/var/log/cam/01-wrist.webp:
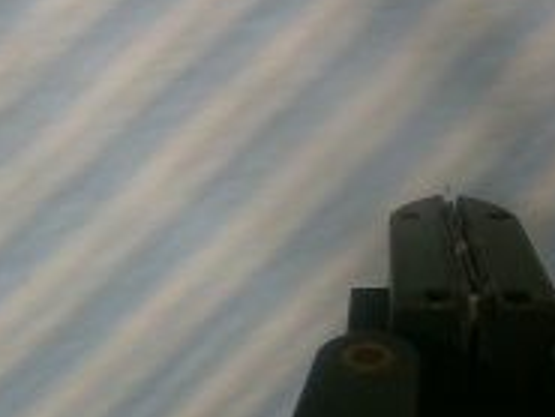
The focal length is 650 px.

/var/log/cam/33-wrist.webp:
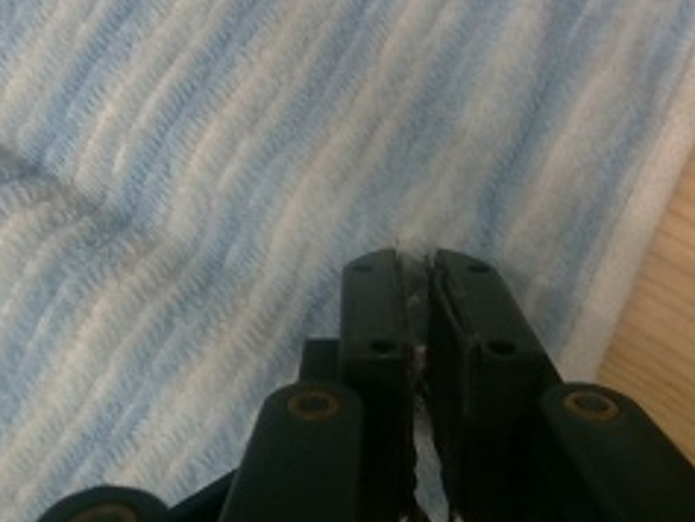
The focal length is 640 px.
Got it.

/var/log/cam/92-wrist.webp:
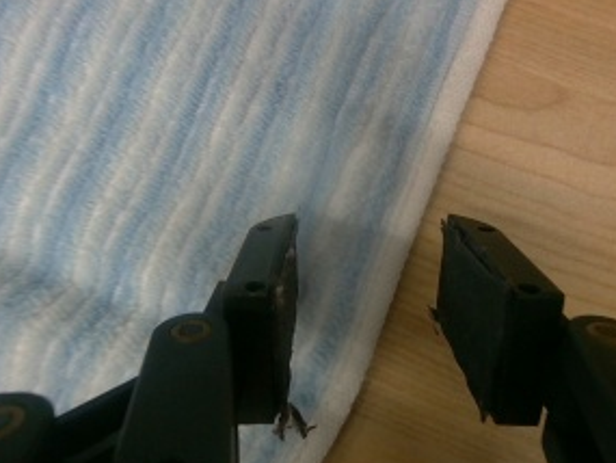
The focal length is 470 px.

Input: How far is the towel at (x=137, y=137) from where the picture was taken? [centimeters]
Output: 12.4cm
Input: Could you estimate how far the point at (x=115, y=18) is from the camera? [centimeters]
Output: 12.6cm
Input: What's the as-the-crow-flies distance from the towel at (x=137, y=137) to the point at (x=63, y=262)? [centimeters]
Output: 3.8cm
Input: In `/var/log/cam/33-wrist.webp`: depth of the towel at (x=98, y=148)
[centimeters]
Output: 11.6cm
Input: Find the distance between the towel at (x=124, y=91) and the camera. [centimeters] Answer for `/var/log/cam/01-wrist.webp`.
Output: 13.7cm
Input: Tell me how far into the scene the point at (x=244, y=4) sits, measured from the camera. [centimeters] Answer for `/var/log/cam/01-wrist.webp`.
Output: 13.4cm
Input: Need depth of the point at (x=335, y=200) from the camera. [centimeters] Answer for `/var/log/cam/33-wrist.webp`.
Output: 11.4cm
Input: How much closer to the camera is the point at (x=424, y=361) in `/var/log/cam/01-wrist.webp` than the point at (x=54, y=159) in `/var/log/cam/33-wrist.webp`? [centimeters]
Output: 3.8cm
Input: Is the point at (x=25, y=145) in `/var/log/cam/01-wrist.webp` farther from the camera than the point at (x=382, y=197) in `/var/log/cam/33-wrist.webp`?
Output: yes
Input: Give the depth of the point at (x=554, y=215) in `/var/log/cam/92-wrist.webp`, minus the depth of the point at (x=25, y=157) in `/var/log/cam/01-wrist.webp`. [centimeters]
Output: -2.1cm
